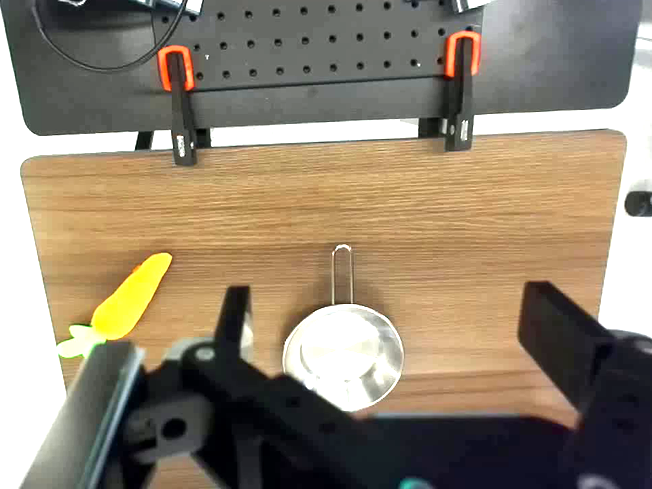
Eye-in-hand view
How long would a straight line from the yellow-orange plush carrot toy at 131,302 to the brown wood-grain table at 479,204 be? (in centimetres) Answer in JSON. {"answer_cm": 37.8}
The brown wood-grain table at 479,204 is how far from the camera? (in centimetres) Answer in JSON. {"answer_cm": 54.1}
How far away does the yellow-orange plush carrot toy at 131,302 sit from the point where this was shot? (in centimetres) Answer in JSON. {"answer_cm": 49.8}
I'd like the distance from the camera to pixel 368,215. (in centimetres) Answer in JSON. {"answer_cm": 53.8}
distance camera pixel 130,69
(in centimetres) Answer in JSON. {"answer_cm": 46.7}
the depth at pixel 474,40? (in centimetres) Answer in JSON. {"answer_cm": 44.5}
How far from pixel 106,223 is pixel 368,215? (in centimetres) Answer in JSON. {"answer_cm": 28.0}
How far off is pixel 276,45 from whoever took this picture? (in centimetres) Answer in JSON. {"answer_cm": 45.9}
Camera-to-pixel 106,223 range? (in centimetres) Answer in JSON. {"answer_cm": 52.2}
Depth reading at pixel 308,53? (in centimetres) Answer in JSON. {"answer_cm": 45.6}
